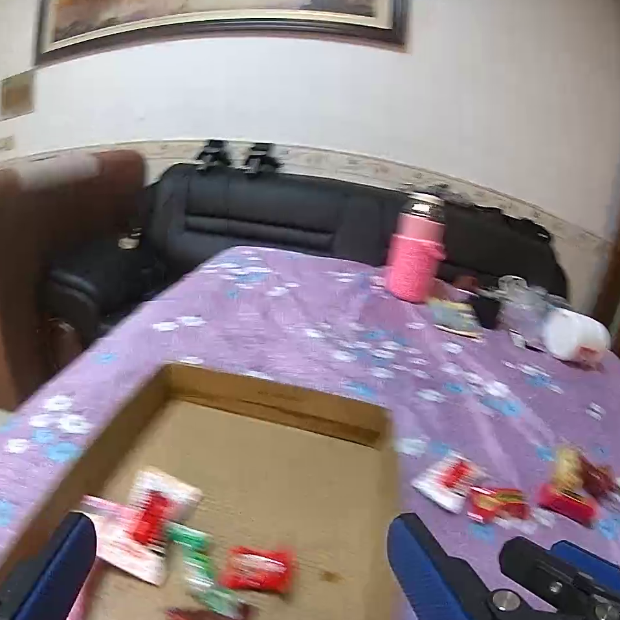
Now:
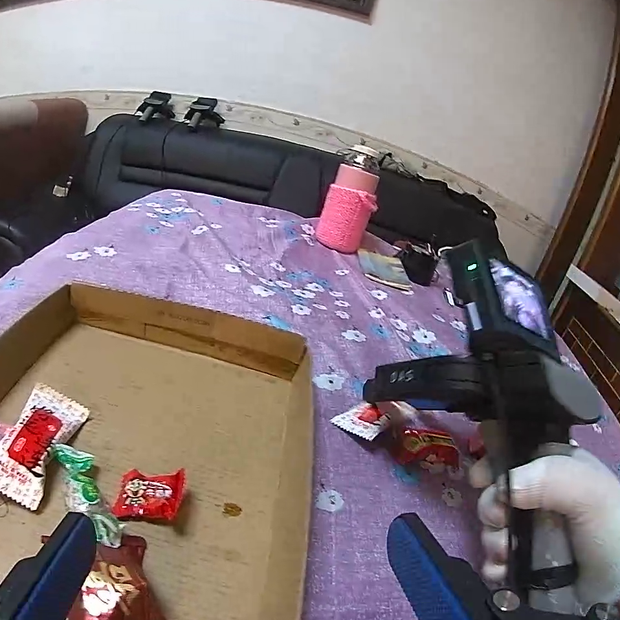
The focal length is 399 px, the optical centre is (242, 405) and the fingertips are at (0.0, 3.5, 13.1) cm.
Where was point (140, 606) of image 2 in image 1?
out of view
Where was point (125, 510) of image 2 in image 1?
[239, 584]
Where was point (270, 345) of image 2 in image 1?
[356, 417]
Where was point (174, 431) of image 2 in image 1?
[274, 506]
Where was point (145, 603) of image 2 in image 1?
out of view
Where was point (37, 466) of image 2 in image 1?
[158, 546]
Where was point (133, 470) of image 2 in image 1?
[242, 545]
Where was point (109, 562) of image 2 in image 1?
out of view
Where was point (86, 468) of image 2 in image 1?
[202, 546]
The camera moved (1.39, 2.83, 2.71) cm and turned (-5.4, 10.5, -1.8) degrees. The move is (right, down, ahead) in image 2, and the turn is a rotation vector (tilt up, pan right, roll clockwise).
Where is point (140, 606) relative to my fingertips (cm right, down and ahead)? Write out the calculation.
Match in image 1: out of view, so can't triangulate
Estimated depth ≈ 14.3 cm
Right of the camera ≈ -4.1 cm
Down from the camera ≈ 8.1 cm
From the fingertips = (right, down, depth) - fingertips = (-4.1, 8.1, 14.3) - (0.0, 3.5, 13.1) = (-4.1, 4.6, 1.2) cm
Between the fingers? no
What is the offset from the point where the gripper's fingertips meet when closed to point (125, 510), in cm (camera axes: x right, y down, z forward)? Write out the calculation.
Match in image 1: (239, 584)
Lens distortion: too large to triangulate
Estimated depth ≈ 19.6 cm
Right of the camera ≈ -6.1 cm
Down from the camera ≈ 5.5 cm
From the fingertips = (right, down, depth) - fingertips = (-6.1, 5.5, 19.6) - (0.0, 3.5, 13.1) = (-6.1, 2.0, 6.5) cm
Between the fingers? no
